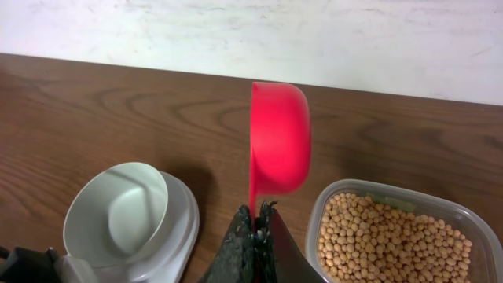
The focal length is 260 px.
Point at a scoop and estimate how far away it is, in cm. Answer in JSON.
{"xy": [280, 123], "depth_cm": 9.7}
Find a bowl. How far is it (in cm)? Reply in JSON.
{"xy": [430, 205], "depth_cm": 25.7}
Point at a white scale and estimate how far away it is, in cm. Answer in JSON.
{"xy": [159, 268], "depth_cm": 29.0}
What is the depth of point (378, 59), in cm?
39.2
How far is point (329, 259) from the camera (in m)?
0.242
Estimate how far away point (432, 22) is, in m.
0.329
